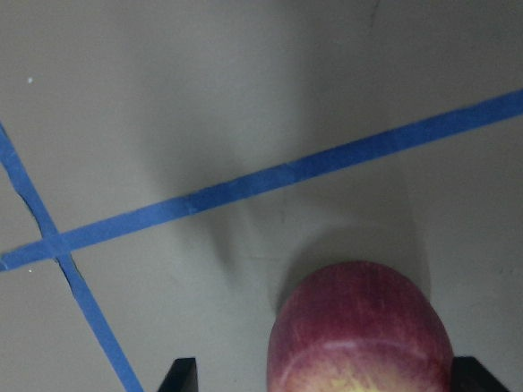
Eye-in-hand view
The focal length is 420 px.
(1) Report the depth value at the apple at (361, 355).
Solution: around 142 mm
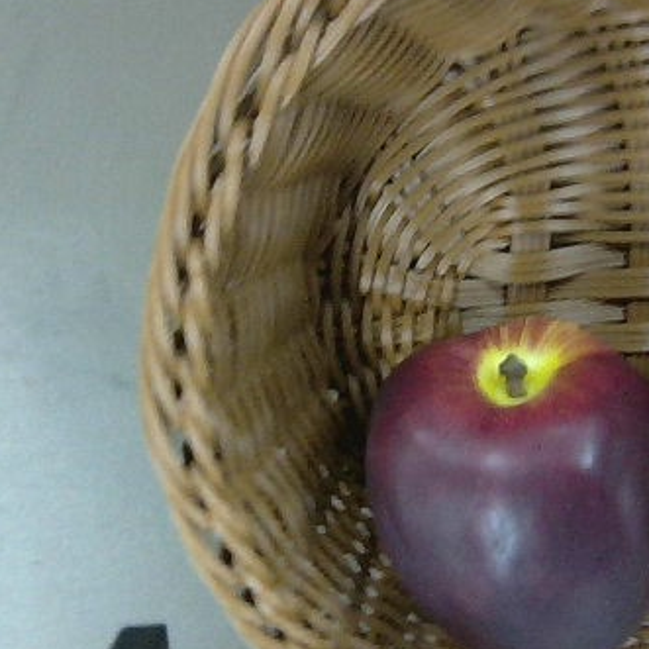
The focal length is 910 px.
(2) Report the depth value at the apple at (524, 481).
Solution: around 208 mm
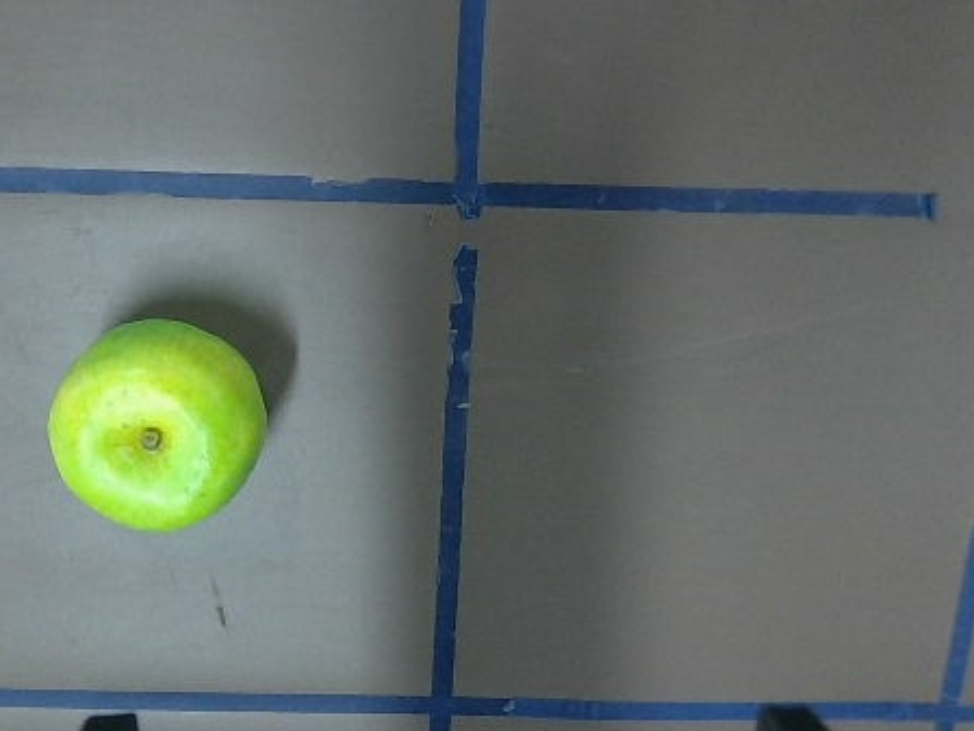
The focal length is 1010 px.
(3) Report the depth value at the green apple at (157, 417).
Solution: around 367 mm
